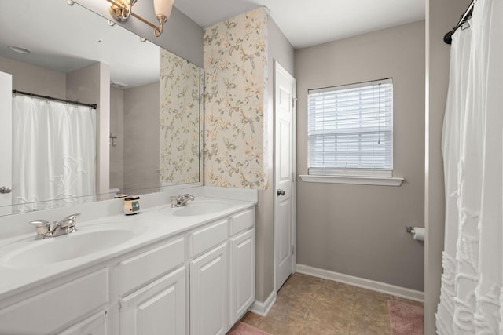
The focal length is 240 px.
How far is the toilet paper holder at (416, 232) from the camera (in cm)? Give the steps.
Edge pixels: (406, 231), (425, 231)
Physical size ≈ 15.9 cm
Size in pixels = 425 − 406 = 19 px
Distance = focal length × physical size / size in pixels = 240 × 15.9 / 19 = 200.8 cm
